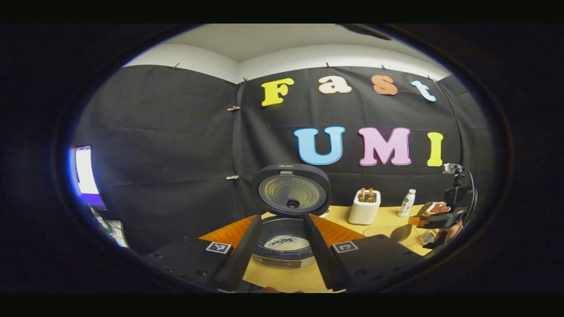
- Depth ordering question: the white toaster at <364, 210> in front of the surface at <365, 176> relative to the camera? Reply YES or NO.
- YES
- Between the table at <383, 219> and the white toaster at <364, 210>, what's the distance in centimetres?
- 17.3cm
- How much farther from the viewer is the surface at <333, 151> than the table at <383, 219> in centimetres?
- 33.8cm
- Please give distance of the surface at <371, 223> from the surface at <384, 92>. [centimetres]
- 92.3cm
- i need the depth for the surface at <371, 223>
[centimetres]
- 52.7cm
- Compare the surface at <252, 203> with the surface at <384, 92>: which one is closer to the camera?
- the surface at <384, 92>
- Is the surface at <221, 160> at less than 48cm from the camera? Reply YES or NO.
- NO
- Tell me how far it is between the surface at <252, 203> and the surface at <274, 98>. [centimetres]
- 104.1cm
